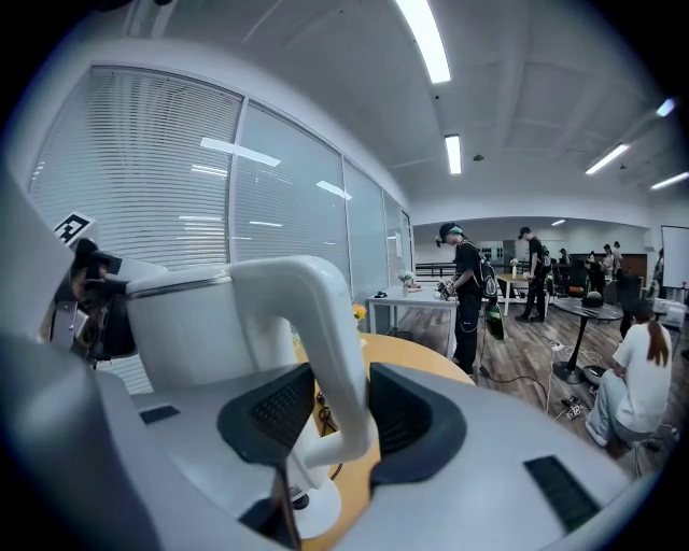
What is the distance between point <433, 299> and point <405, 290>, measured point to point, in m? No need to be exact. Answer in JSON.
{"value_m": 0.3}
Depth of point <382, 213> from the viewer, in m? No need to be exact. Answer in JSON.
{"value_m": 2.2}
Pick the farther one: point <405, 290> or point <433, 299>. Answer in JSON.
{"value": "point <405, 290>"}
